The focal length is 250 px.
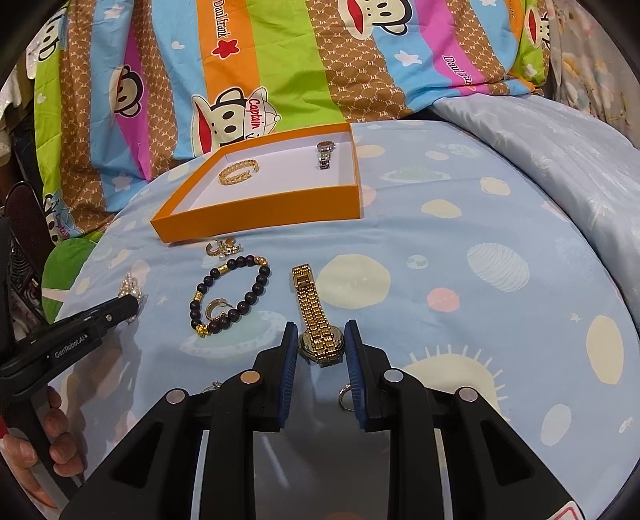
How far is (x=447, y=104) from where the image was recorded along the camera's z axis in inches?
13.40

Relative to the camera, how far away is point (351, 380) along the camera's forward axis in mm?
91

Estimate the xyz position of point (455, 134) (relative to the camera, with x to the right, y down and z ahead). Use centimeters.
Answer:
(21.7, -21.9, 31.5)

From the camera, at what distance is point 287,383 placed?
0.274ft

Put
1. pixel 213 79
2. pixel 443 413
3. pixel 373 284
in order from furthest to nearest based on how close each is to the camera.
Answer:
pixel 213 79, pixel 373 284, pixel 443 413

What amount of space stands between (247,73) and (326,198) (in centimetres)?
49.7

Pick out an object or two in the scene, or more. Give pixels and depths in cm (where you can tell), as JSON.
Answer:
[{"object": "gold bangle", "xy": [237, 171]}, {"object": "silver watch", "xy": [325, 154], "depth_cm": 28.6}, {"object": "orange box", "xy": [260, 208], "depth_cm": 19.2}, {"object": "blue planet-print bedding", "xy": [459, 280], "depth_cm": 14.0}, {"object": "black bead bracelet", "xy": [227, 294]}, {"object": "silver ring", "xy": [343, 392]}]

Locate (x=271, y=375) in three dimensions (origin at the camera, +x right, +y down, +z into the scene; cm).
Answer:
(-1.8, 3.8, 8.2)

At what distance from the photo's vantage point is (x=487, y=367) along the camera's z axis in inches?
3.94

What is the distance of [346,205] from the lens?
0.19m

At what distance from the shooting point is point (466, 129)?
12.46 inches

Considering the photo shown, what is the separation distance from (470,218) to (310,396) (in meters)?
0.18

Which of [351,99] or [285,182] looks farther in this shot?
[351,99]

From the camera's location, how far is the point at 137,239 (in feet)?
0.87

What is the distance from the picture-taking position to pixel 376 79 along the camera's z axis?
1.373 ft

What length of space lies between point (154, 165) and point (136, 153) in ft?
0.33

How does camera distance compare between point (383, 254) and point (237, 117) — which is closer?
point (383, 254)

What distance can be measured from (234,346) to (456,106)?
18.98 inches
